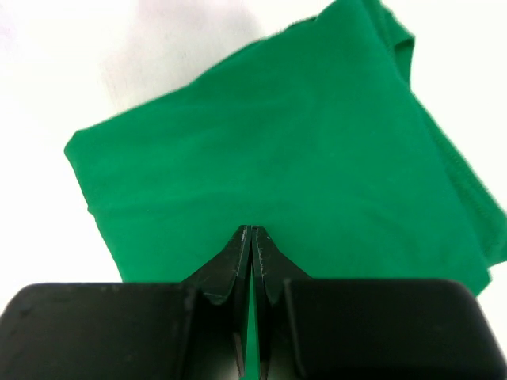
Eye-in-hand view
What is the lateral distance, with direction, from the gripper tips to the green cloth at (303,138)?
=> 0.026 metres right
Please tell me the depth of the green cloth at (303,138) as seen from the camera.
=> 0.153 metres
